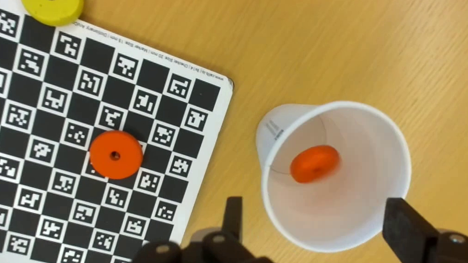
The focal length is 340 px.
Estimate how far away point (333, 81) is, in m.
0.280
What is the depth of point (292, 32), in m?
0.263
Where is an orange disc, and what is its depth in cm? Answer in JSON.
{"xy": [122, 149], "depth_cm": 25.1}
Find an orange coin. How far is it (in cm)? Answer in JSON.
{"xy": [314, 164], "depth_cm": 27.4}
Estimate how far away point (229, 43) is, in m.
0.259
